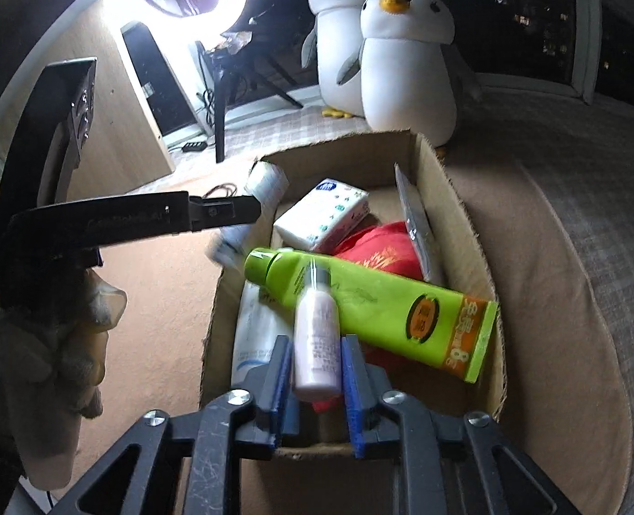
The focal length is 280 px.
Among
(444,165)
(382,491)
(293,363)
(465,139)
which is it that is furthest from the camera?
(465,139)

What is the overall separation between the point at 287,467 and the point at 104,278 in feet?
1.22

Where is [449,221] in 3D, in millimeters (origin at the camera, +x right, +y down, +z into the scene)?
(101, -28, 197)

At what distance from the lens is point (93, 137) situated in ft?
1.30

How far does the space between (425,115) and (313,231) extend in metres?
0.18

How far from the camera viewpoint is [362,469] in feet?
0.48

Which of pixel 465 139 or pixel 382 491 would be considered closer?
pixel 382 491

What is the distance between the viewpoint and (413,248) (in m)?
0.18

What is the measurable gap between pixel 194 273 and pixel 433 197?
0.832 feet

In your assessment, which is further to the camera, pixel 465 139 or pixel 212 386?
pixel 465 139

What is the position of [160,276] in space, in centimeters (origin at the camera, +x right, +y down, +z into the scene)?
(-18.9, 2.1, 30.3)

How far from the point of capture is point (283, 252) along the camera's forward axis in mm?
172

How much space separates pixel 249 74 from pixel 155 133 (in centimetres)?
19.6

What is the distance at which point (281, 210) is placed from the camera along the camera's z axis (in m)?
0.30

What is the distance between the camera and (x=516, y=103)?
1.221ft

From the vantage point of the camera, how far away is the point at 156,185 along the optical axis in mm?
457

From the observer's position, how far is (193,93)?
0.44 m

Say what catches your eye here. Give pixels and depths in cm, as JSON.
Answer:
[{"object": "small pink bottle", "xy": [317, 338], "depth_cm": 10.9}, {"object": "green tube", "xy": [387, 311], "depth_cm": 14.6}, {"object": "box", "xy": [470, 229], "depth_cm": 16.5}]
